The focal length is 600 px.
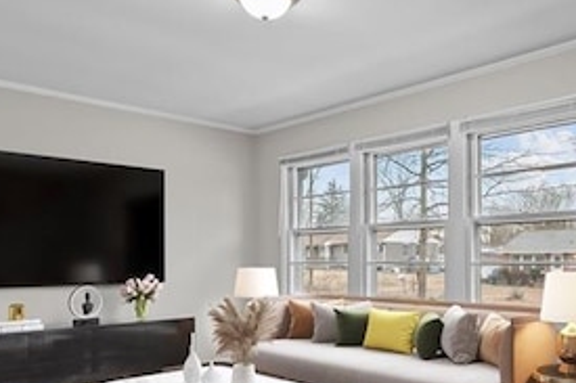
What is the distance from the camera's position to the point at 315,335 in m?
4.80

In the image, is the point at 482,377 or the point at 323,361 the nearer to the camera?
the point at 482,377

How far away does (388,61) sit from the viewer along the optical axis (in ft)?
14.1

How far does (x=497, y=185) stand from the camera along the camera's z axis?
4238 mm

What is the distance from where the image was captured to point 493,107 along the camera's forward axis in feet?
13.8

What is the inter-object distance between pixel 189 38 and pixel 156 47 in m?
0.30

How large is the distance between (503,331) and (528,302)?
0.85m

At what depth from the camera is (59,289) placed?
17.3ft

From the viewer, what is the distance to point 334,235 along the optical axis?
18.8ft

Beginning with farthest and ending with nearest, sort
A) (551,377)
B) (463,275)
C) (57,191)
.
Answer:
(57,191) > (463,275) > (551,377)

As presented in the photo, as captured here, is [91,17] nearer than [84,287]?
Yes

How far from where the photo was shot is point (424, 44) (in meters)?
3.93

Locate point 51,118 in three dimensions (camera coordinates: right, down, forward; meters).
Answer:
(-1.88, -0.56, 5.37)

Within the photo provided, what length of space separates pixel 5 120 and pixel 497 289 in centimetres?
400

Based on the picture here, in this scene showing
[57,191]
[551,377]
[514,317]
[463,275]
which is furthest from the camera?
[57,191]

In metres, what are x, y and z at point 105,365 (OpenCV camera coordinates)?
(-1.43, 1.42, 4.97)

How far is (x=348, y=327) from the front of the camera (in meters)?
4.51

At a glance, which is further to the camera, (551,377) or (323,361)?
(323,361)

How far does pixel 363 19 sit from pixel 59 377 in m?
3.45

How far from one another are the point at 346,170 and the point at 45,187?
8.22 ft

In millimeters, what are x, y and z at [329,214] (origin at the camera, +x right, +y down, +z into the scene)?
(428, 238, 5761)

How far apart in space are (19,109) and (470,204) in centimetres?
361

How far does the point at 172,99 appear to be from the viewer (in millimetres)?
5522
